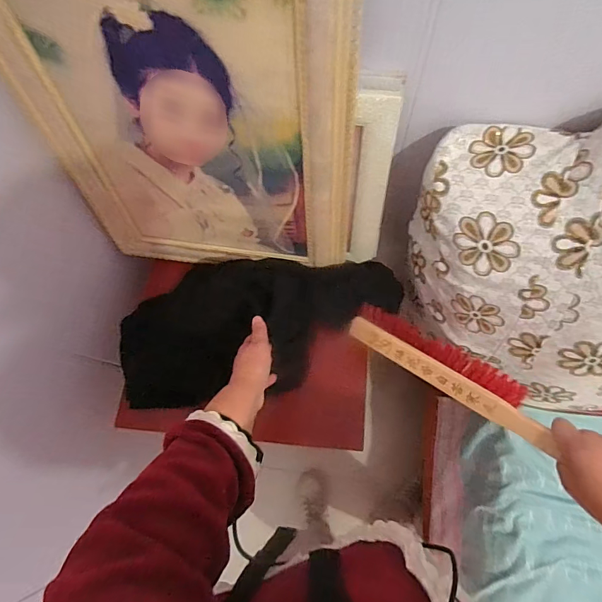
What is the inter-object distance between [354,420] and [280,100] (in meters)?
0.536

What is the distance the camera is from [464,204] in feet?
1.733

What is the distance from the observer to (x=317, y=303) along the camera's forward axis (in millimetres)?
756

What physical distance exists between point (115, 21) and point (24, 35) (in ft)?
0.408

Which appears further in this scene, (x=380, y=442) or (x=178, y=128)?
(x=380, y=442)

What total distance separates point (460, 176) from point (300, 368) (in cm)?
43.7

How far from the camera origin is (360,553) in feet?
1.473

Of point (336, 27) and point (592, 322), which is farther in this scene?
point (592, 322)

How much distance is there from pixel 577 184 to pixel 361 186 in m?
0.285

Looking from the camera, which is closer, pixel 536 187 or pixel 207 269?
pixel 536 187

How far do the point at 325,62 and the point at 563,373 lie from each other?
57.7 centimetres

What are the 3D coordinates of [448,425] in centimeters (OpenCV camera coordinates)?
(37.0, 31.0, 101.2)

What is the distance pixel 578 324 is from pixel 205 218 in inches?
23.84

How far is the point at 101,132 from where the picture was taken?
23.03 inches

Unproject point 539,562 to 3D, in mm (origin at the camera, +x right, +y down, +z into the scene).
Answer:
(451, 492, 770)

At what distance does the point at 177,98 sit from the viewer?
509 mm

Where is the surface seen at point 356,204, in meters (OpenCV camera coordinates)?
(0.091, -0.160, 0.648)

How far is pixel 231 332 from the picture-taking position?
735 millimetres

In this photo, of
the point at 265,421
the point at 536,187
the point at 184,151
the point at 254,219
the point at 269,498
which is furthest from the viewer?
the point at 269,498

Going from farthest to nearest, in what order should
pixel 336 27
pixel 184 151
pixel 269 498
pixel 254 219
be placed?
1. pixel 269 498
2. pixel 254 219
3. pixel 184 151
4. pixel 336 27

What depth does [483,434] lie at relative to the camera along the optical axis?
0.851 m

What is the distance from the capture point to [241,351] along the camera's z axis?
0.569m

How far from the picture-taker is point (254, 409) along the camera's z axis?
0.510 m
